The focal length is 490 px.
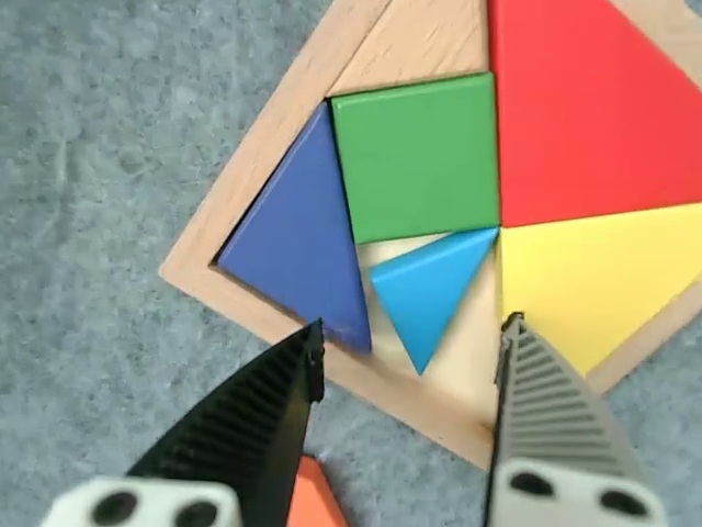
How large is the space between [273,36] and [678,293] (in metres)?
0.118

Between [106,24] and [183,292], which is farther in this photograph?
[183,292]

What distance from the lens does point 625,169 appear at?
11.4cm

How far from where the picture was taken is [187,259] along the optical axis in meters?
0.126

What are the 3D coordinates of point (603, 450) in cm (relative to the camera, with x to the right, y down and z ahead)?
(4.1, 3.0, 8.0)

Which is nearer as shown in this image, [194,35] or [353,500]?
[194,35]

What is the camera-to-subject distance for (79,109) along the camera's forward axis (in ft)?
0.394

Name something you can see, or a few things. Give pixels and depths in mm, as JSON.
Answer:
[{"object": "large yellow triangle", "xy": [592, 280], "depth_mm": 125}, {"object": "small light-blue triangle", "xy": [428, 280], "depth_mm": 128}, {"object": "square wooden tray", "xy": [265, 154], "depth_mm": 114}, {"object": "dark blue triangle", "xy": [302, 243], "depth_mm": 124}]

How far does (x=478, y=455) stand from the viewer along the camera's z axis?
0.151 meters

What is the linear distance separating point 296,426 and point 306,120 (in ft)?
0.221

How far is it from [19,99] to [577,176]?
133mm

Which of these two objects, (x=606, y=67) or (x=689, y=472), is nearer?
(x=606, y=67)

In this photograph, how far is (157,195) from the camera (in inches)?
5.05

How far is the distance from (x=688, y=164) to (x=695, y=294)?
0.036 meters

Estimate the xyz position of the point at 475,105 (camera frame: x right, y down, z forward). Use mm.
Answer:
(27, -34, 108)

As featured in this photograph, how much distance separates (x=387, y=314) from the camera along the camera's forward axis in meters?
0.133

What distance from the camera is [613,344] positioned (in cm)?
13.3

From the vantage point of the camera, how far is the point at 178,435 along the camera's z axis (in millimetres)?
87
